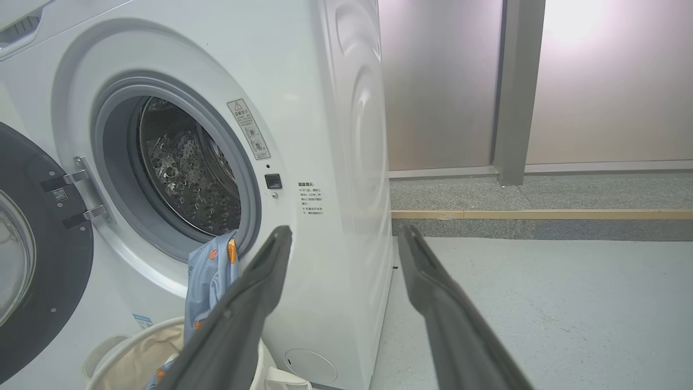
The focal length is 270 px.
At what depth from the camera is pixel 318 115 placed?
12.31 inches

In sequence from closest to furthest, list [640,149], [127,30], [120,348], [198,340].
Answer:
[198,340], [127,30], [120,348], [640,149]

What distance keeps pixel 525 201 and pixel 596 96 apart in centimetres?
51.0

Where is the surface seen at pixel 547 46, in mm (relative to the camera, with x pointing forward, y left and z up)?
(967, -768, 552)

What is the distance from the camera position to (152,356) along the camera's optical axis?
52.0 cm

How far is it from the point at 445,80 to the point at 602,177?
2.520 ft

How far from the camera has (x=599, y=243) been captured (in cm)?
88.1

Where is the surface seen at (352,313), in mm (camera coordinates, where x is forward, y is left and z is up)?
(428, -14, -195)

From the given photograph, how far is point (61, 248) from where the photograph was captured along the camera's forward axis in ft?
1.499

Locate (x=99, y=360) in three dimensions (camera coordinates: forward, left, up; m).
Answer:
(0.516, 0.498, -0.343)

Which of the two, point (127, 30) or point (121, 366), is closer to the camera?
point (127, 30)

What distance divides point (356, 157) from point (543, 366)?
1.988 feet

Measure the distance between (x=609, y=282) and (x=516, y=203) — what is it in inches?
14.06

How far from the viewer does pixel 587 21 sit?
902mm

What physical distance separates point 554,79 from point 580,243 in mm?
628

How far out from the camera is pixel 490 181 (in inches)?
46.09

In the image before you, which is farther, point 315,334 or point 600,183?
point 600,183

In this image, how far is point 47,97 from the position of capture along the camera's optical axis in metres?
0.413

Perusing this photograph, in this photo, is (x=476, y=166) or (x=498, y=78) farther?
(x=476, y=166)

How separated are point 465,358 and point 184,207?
2.141ft

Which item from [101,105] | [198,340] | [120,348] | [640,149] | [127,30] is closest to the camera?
[198,340]

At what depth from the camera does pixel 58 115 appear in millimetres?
430

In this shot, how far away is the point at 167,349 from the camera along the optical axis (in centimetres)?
53.9
